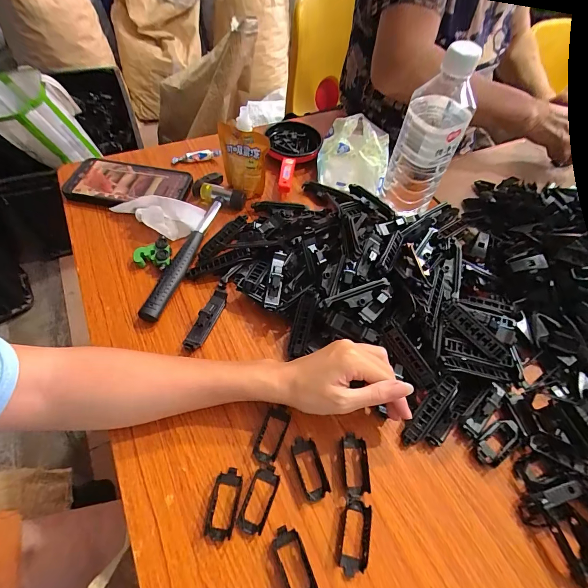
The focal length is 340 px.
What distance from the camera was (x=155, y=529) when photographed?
26.6 cm

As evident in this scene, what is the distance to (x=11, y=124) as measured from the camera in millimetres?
839

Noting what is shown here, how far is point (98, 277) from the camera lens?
0.40 m

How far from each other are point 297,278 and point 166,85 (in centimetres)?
134.5

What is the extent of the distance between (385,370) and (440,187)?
346 mm

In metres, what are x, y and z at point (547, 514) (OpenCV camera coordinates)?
(0.210, 0.183, 0.278)

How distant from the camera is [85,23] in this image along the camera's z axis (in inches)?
57.18

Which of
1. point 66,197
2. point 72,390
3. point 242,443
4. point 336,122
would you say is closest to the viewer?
point 72,390

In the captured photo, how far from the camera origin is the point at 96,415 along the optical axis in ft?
0.91

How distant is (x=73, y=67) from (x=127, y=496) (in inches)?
61.50

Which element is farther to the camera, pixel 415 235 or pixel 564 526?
pixel 415 235

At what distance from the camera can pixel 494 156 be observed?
59.1 cm

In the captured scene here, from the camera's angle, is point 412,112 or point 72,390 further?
point 412,112

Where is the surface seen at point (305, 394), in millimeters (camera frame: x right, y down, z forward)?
(10, 86, 286)

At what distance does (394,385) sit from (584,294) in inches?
10.66

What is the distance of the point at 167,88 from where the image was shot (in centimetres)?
134.1

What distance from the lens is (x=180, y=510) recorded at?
10.82 inches

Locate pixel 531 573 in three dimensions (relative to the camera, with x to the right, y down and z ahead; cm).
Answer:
(19.2, 22.6, 27.1)

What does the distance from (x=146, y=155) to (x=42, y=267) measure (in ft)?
3.03

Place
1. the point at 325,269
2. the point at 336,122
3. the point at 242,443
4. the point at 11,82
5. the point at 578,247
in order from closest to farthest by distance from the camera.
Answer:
the point at 242,443 → the point at 325,269 → the point at 578,247 → the point at 336,122 → the point at 11,82

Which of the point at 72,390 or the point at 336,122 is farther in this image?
the point at 336,122

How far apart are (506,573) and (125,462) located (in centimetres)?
32.7

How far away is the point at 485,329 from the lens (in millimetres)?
344
